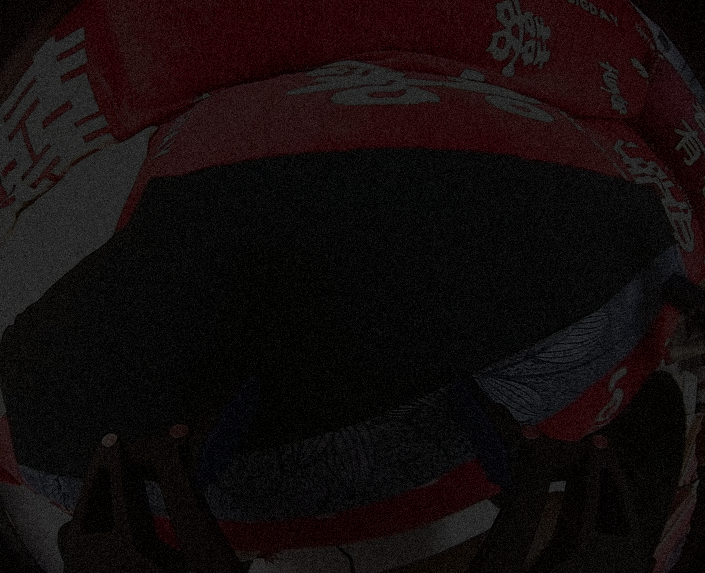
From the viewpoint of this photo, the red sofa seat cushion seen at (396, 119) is 20.3 cm away.
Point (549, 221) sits 15.0 cm from the camera.
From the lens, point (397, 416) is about 10.7 cm away.
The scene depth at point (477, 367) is 11.6 cm.
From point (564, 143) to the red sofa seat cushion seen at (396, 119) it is 22.0 cm.
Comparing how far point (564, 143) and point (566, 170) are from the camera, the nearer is point (566, 170).
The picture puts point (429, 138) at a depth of 19.1 cm.
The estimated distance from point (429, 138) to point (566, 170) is 13.9 cm.
